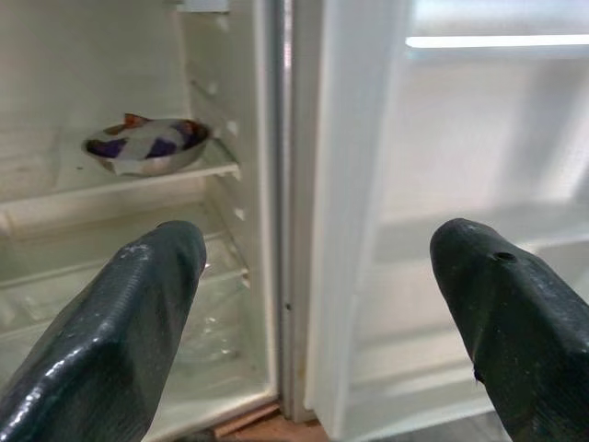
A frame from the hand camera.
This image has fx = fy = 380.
Which of these two is further from the camera: point column 191, row 375, point column 360, row 230?
Point column 191, row 375.
Let me know how far beyond point column 490, row 260 point column 185, row 105 sits along the viewing direction. Report lengths in mm.
Roughly 606 mm.
how far between point column 490, row 260 and point column 259, row 65
Report lengths in mm.
Roughly 319 mm.
What's the camera-distance offset of point column 210, row 335 beyond point column 259, row 65? Report lengths in mm.
Roughly 342 mm.
Say the depth of point column 205, row 411. Report lengths in mm.
Roughly 665 mm.
